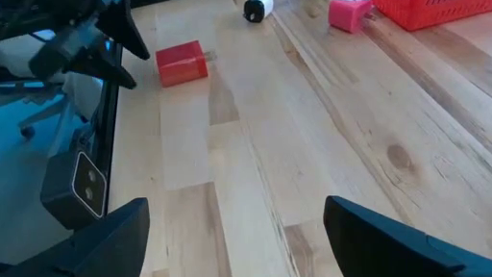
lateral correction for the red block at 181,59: Left.
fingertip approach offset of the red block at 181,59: 28.4 cm.
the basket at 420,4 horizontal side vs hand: Right.
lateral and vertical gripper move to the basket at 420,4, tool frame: Right by 22.1 cm / up by 9.3 cm.
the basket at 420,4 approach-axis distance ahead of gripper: 28.8 cm.
